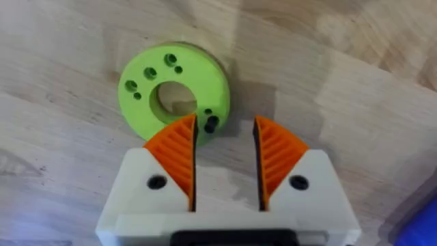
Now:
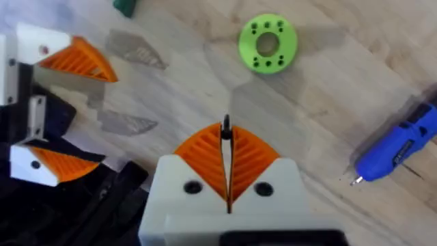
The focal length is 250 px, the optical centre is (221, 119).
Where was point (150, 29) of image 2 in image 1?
out of view
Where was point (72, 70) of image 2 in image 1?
out of view
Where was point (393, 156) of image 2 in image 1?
out of view
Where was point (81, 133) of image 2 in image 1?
out of view
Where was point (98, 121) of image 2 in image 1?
out of view
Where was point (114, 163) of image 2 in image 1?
out of view
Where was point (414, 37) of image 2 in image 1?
out of view
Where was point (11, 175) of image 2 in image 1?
out of view
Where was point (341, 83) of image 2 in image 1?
[334, 131]
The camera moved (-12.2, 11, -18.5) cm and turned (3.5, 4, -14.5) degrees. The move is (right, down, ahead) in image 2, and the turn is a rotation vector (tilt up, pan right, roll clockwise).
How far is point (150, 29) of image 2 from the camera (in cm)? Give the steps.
Same point in image 1: out of view, so can't triangulate
Depth by eye ≈ 41.1 cm
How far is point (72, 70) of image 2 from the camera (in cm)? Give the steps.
Same point in image 1: out of view, so can't triangulate
Depth by eye ≈ 26.8 cm
